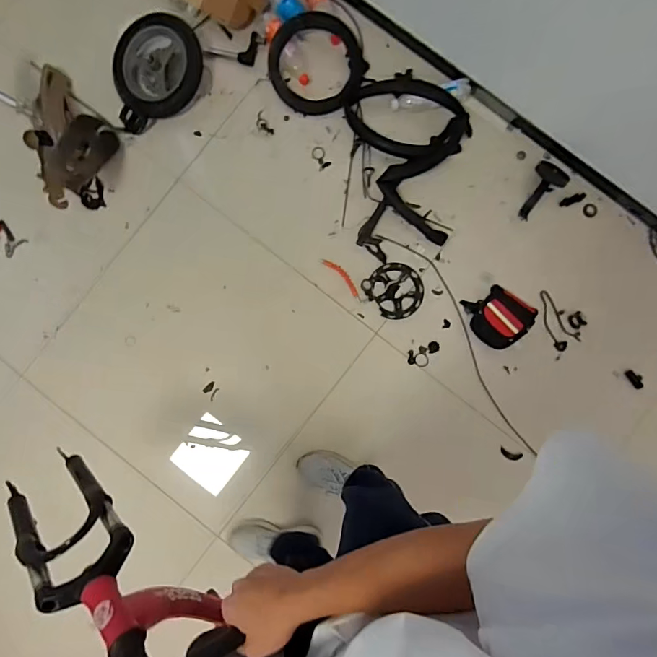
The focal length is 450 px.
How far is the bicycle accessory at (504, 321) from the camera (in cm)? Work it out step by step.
Edges: (476, 337), (536, 308)
Real span ≈ 20.1 cm
Span in pixels = √((536 − 476)² + (337 − 308)²) = 67 px
Depth = focal length × real span ÷ span in pixels = 450 × 20.1 ÷ 67 = 135.0 cm
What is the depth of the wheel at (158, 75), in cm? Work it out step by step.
Edges: (157, 11), (157, 120)
Real span ≈ 33.9 cm
Span in pixels = 120 − 11 = 109 px
Depth = focal length × real span ÷ span in pixels = 450 × 33.9 ÷ 109 = 140.0 cm
